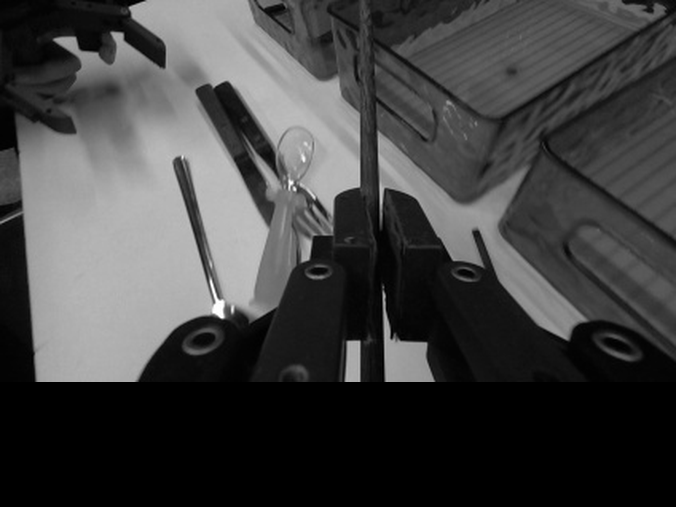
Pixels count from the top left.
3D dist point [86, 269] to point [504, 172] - 0.28 m
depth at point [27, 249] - 0.25 m
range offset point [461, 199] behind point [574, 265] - 0.06 m
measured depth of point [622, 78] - 0.22 m
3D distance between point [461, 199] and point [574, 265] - 0.07 m
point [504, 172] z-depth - 0.22 m
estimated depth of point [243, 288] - 0.21 m
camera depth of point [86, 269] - 0.23 m
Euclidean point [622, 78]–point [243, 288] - 0.27 m
